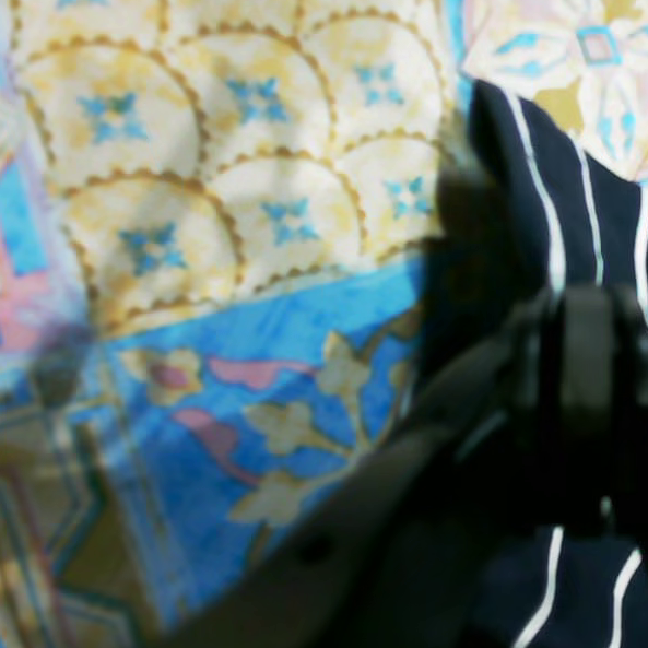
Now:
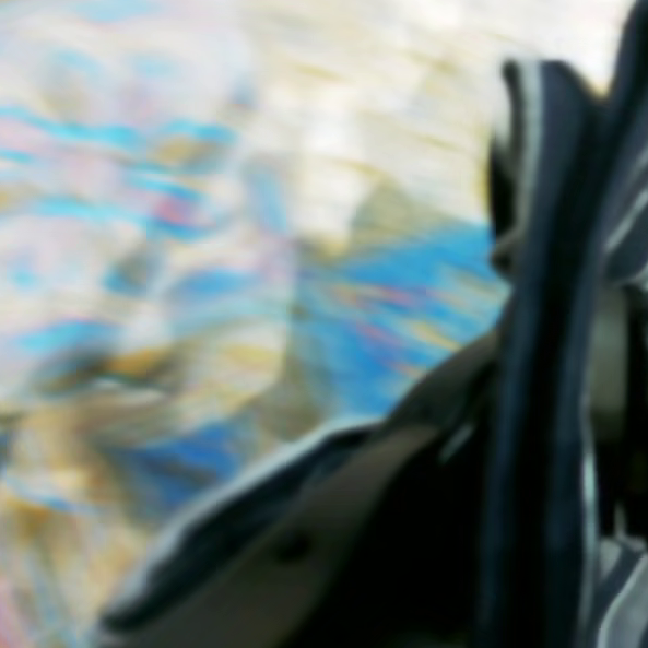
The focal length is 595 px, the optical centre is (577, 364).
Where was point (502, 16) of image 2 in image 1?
[431, 16]
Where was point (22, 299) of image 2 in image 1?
out of view
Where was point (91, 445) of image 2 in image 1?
out of view
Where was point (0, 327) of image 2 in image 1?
out of view
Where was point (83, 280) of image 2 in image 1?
out of view
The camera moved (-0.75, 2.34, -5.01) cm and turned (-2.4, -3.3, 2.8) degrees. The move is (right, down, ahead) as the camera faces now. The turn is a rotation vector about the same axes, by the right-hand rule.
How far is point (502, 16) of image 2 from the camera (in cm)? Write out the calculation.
Same point in image 1: (431, 16)
Lens distortion: small
Corrected for the turn = (431, 16) rotated by (2.4, 3.3, -2.8) degrees = (446, -6)
Shift in x = 446 - 502 = -56 px
Pixels from centre = 446 - 577 = -131 px
Depth = (focal length × move right - pixels from centre × move ahead) / shift = (595 × (-0.75) - (-131) × (-5.01)) / (-56) = (-446.25 - 656.31) / (-56) = -1102.56 / (-56) = 19.7 cm
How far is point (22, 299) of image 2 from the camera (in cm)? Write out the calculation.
Same point in image 1: out of view, so can't triangulate
Depth ≈ 15.6 cm
